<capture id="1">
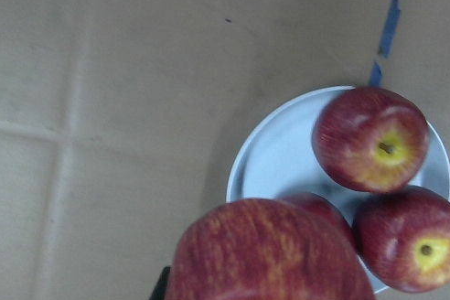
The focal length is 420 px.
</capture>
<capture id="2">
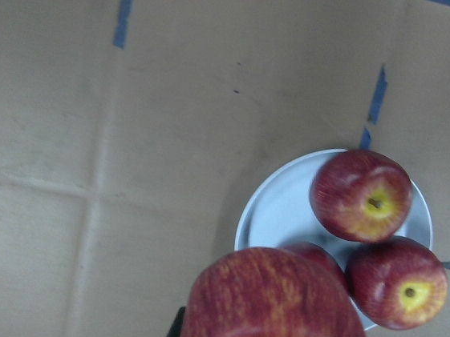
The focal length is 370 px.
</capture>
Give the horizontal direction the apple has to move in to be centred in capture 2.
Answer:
Left
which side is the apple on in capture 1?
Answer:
Right
